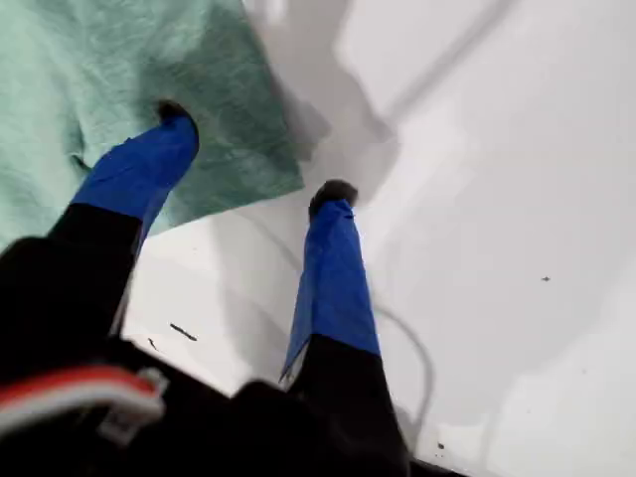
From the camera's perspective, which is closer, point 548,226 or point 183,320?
point 548,226

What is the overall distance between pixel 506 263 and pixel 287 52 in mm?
110

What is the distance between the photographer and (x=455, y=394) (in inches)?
9.12

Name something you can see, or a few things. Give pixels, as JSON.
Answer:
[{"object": "sleeve cloth", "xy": [99, 60]}]

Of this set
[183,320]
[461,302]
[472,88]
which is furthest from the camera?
[183,320]

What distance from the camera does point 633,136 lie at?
0.475 feet

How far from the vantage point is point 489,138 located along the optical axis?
0.159 metres

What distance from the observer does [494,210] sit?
0.566 feet

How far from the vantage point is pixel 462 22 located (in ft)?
0.467

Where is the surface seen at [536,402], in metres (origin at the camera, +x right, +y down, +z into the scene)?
(0.098, 0.073, 0.218)

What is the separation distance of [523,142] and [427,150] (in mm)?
30

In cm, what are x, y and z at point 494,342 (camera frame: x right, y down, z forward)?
(7.6, 4.4, 20.7)

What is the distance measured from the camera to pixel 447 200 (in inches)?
6.94

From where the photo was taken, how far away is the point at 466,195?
173 mm

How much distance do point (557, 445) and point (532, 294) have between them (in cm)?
9.1

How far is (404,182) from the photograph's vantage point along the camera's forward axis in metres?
0.177

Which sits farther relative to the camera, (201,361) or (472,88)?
(201,361)

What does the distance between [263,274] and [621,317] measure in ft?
0.496
